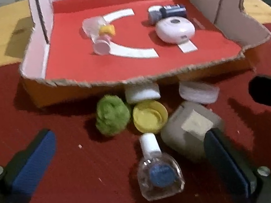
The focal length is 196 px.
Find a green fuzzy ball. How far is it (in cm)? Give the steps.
Pixel: (112, 115)
Edge pixels: (98, 101), (123, 130)
Span in the image = sqrt((123 - 98)^2 + (130 - 101)^2) = 38 px
True span ≈ 3.1 cm
Distance from the camera = focal length * true span / span in the image = 196 * 3.1 / 38 = 16.0 cm
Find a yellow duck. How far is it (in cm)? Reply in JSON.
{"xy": [102, 32], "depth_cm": 24.5}
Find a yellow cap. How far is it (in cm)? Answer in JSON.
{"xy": [150, 116], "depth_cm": 16.7}
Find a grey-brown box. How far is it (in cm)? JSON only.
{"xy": [190, 129], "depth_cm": 14.9}
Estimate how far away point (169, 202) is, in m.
0.12
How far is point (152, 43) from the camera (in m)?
0.26
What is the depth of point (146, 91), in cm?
16.5
